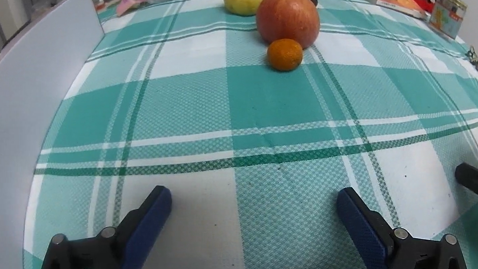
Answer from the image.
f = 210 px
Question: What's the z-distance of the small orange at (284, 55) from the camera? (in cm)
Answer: 16.4 cm.

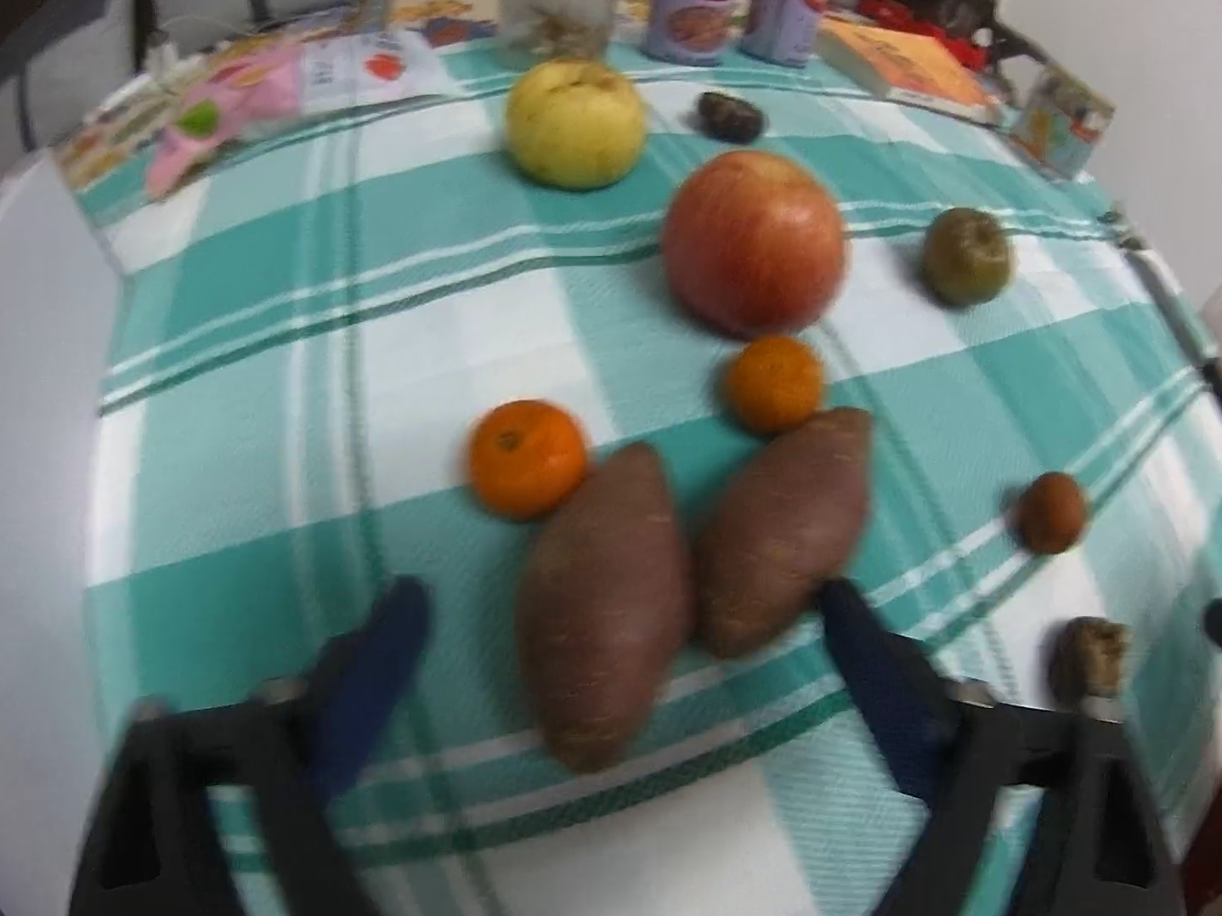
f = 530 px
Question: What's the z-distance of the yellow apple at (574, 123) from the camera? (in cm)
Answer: 19.0 cm.

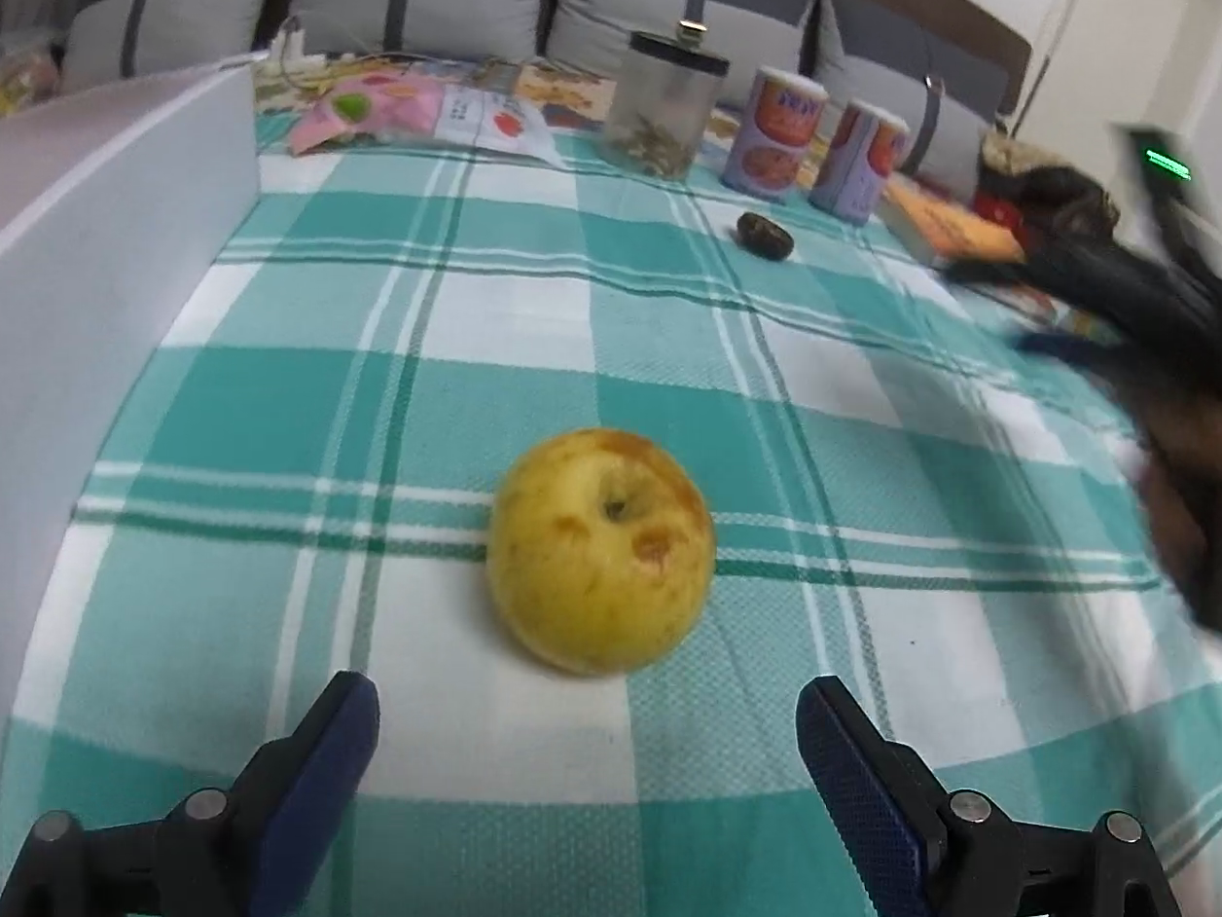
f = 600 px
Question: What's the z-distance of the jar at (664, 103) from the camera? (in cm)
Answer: 39.7 cm.

